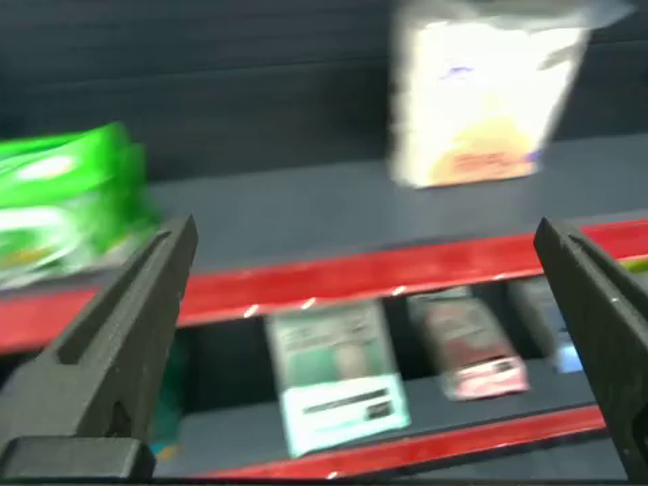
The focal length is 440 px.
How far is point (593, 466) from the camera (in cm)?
99.0
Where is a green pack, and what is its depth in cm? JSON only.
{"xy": [20, 203], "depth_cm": 29.9}
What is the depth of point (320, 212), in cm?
42.4
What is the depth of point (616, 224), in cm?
40.3
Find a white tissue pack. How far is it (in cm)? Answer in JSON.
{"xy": [485, 88], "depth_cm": 37.8}
